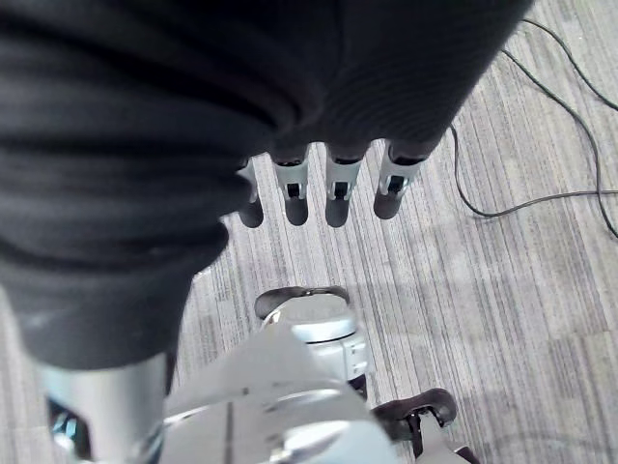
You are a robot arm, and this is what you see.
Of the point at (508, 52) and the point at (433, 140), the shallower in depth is the point at (433, 140).
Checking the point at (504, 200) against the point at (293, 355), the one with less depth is the point at (293, 355).
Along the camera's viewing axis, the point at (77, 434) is 6.8 cm out.
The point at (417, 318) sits 61.2 cm from the camera.
